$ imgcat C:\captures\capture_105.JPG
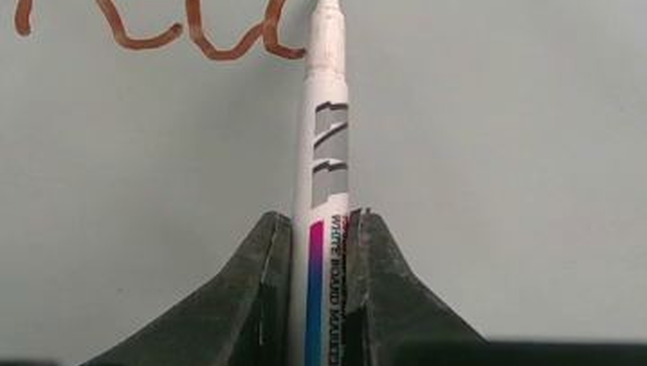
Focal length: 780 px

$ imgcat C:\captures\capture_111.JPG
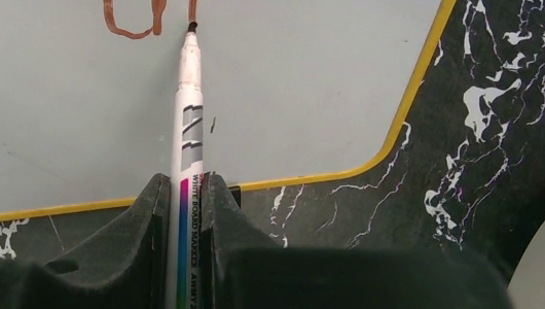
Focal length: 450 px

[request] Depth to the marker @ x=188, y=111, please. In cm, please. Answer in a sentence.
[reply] The distance between the camera and the marker @ x=188, y=111 comes out to 14.7 centimetres.
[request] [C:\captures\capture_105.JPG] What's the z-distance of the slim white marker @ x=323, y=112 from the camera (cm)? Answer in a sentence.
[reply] Measured from the camera, the slim white marker @ x=323, y=112 is 15.3 centimetres away.
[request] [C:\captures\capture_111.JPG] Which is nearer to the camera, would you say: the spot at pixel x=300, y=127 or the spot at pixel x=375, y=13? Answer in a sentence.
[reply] Of the spot at pixel x=300, y=127 and the spot at pixel x=375, y=13, the camera is closer to the spot at pixel x=375, y=13.
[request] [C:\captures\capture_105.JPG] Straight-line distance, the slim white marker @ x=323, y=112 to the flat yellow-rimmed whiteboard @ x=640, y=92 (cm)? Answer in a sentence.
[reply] The actual distance between the slim white marker @ x=323, y=112 and the flat yellow-rimmed whiteboard @ x=640, y=92 is close to 10.4 centimetres.
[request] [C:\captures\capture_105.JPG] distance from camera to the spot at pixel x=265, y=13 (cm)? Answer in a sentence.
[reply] The spot at pixel x=265, y=13 has a depth from the camera of 19.0 centimetres.
